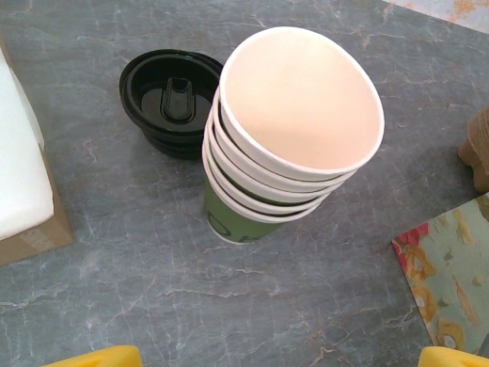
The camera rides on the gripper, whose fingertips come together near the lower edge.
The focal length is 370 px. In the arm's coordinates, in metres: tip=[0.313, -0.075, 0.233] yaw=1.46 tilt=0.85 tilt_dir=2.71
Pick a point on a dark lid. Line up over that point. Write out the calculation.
Dark lid: at (167, 87)
Going straight down, the gripper lands at: (190, 361)
Offset right in the image ≈ -0.038 m
Offset up in the image ≈ 0.216 m
Image right, in the arm's axes = (cos(yaw), sin(yaw)) = (cos(1.46), sin(1.46)) = (0.111, 0.994)
Image up, in the arm's axes = (-sin(yaw), cos(yaw)) = (-0.994, 0.111)
Move = offset right × image right + offset up × image up = -0.038 × (0.111, 0.994) + 0.216 × (-0.994, 0.111) = (-0.219, -0.014) m
Goal = tip + move = (0.313, -0.075) + (-0.219, -0.014) = (0.094, -0.089) m
Distance to move = √((-0.219)² + (-0.014)²) = 0.219 m
Lined up already (within 0.02 m)? 0.219 ≥ 0.02, so no
